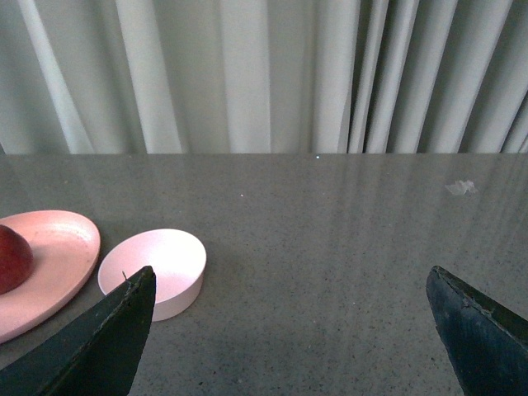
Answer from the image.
so is the plate at pixel (175, 253) left of the tool tip or what
Yes or no?

yes

In the left-right direction, how far is the apple at pixel (15, 249) from the fingers? Round it.

Roughly 31 centimetres to the left for the apple at pixel (15, 249).

Given the gripper's current pointing direction, how far ahead of the fingertips is the apple at pixel (15, 249)? Round it.

About 23 centimetres.

how far forward along the approach axis is the plate at pixel (175, 253) relative to the finger tips
Round it.

Around 26 centimetres to go.

